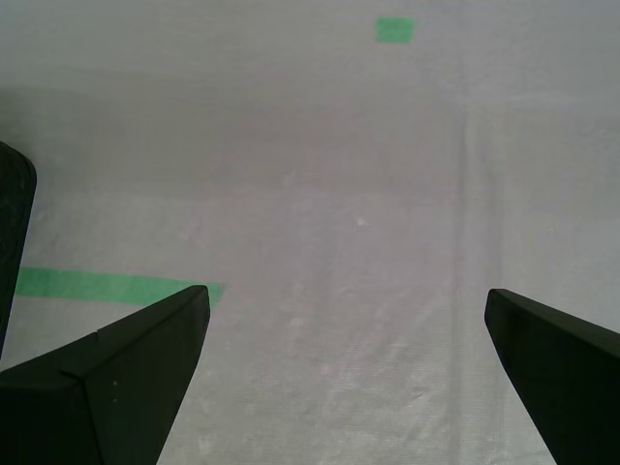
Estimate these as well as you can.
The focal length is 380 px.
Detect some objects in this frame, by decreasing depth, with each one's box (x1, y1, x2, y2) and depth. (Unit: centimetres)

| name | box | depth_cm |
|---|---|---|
| green tape strip | [376, 16, 416, 44] | 28.6 |
| green tape strip | [15, 267, 223, 308] | 25.2 |

